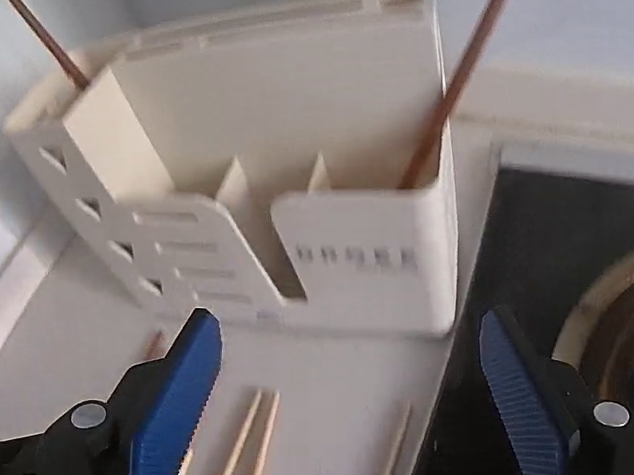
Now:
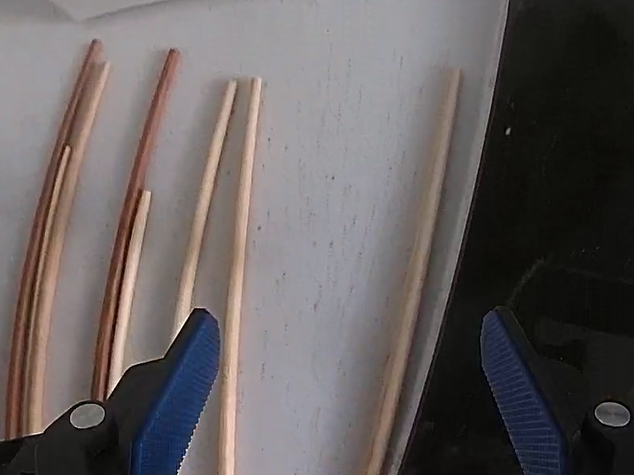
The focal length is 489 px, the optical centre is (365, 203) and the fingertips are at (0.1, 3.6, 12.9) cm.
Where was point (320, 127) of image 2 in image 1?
[314, 431]
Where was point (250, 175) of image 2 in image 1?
[264, 454]
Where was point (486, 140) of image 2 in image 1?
[422, 450]
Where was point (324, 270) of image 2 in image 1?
out of view
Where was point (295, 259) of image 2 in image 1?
out of view
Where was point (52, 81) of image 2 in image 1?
[122, 350]
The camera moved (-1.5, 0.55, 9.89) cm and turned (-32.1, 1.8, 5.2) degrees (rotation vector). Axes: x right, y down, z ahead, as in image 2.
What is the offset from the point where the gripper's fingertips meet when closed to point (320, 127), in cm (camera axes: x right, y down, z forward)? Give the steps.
Match in image 1: (314, 431)
Lens distortion: too large to triangulate
Depth by eye ≈ 17.7 cm
Right of the camera = (x − centre x) × depth ÷ focal length = (320 − 365) × 17.7 ÷ 489 = -1.6 cm
Down from the camera = (y − centre y) × depth ÷ focal length = (127 − 203) × 17.7 ÷ 489 = -2.8 cm
Offset = (right, down, depth) − fingertips = (-1.6, -2.8, 17.7) − (0.1, 3.6, 12.9) = (-1.7, -6.4, 4.8) cm
Between the fingers? no
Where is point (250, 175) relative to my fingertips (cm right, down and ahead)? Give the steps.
Match in image 1: (264, 454)
Lens distortion: too large to triangulate
Depth by eye ≈ 17.3 cm
Right of the camera = (x − centre x) × depth ÷ focal length = (250 − 365) × 17.3 ÷ 489 = -4.1 cm
Down from the camera = (y − centre y) × depth ÷ focal length = (175 − 203) × 17.3 ÷ 489 = -1.0 cm
Offset = (right, down, depth) − fingertips = (-4.1, -1.0, 17.3) − (0.1, 3.6, 12.9) = (-4.2, -4.6, 4.4) cm
Between the fingers? no
